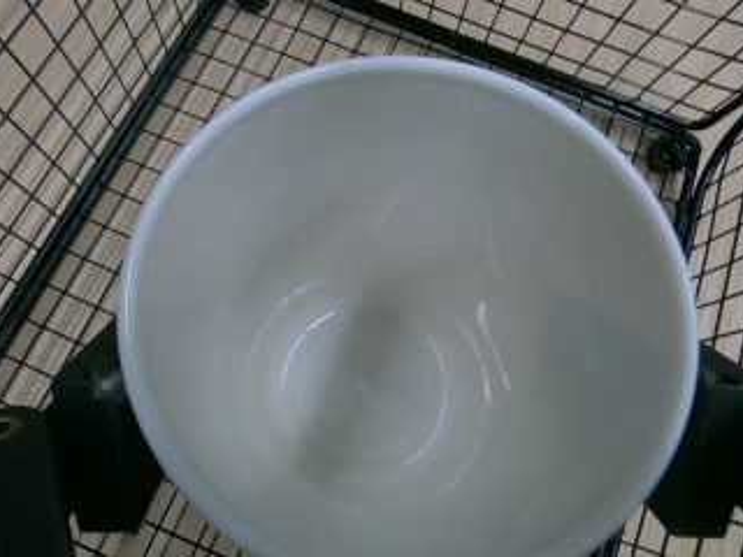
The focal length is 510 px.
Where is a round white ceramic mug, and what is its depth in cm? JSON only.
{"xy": [400, 300], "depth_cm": 10.9}
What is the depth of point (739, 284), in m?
0.188
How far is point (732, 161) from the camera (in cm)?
20.2
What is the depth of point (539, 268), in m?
0.083
